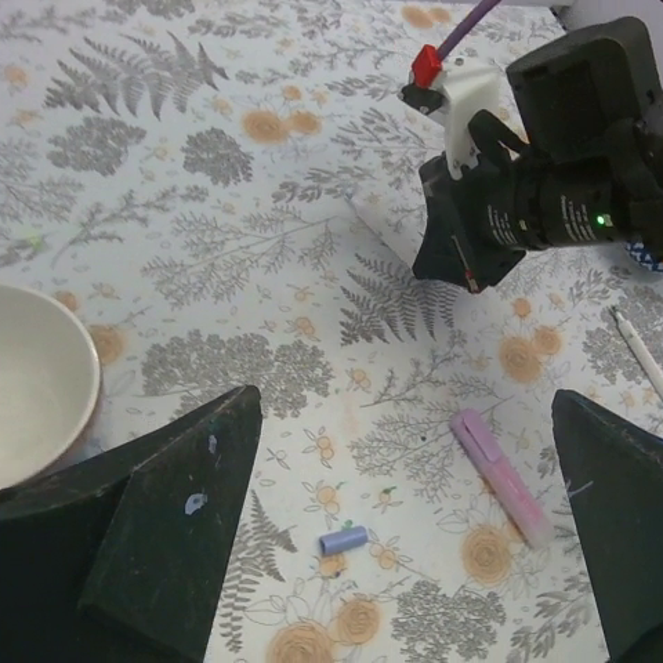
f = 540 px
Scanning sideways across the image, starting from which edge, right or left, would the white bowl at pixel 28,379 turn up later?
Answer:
right
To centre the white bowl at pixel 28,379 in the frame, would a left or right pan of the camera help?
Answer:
left
